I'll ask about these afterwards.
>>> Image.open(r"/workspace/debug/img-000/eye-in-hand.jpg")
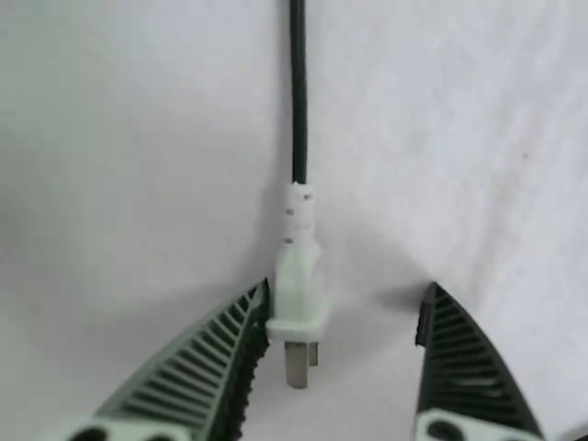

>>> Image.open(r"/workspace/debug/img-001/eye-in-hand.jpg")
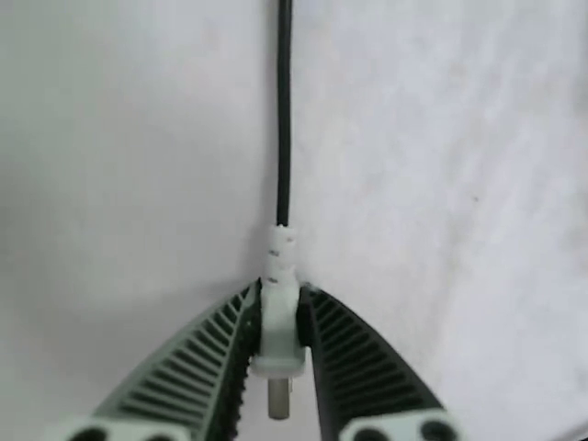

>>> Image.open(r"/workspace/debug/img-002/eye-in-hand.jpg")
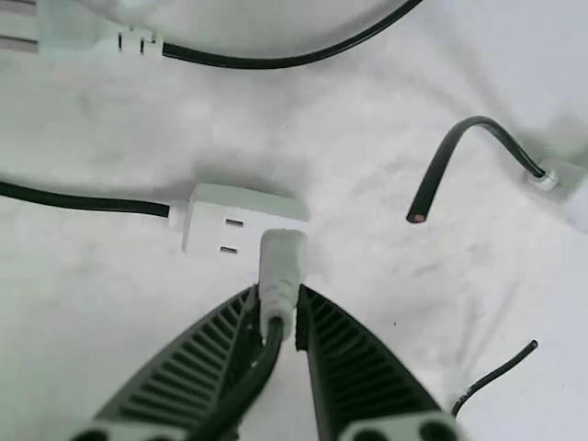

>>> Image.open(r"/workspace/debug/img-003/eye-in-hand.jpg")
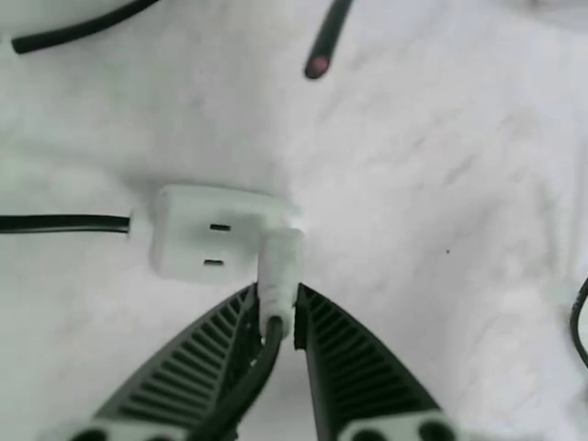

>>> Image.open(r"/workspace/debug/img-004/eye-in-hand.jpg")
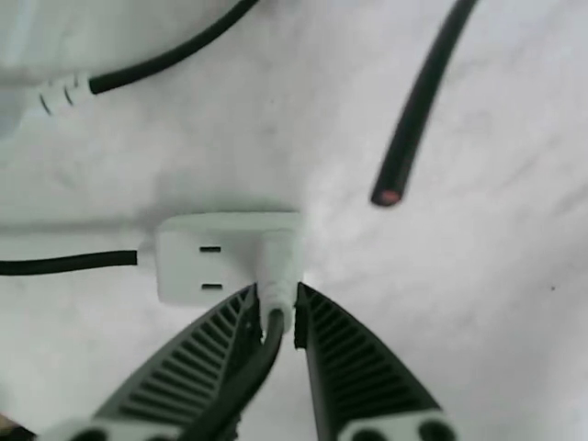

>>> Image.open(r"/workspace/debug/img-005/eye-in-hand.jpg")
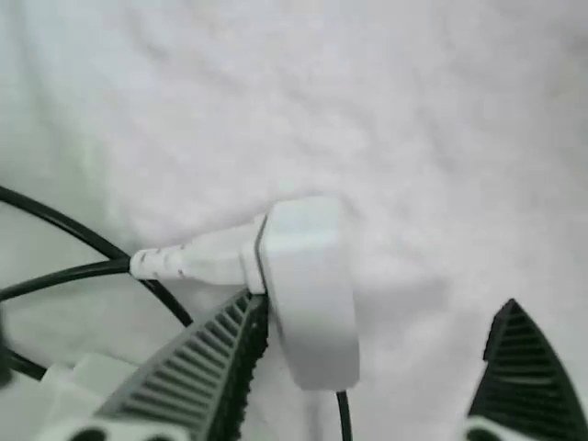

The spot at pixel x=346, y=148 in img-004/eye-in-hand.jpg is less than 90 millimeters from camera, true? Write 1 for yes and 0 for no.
0
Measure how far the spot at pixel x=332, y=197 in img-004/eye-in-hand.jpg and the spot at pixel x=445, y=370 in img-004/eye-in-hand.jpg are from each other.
Somewhere around 89 millimeters.
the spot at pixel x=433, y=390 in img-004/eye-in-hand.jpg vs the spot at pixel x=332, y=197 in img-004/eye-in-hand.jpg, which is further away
The spot at pixel x=433, y=390 in img-004/eye-in-hand.jpg lies farther out.
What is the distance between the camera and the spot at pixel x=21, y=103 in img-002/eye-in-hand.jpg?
It's roughly 151 millimeters from the lens.
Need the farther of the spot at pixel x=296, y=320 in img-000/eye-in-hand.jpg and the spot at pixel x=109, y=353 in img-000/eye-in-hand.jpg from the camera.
Looks like the spot at pixel x=109, y=353 in img-000/eye-in-hand.jpg.
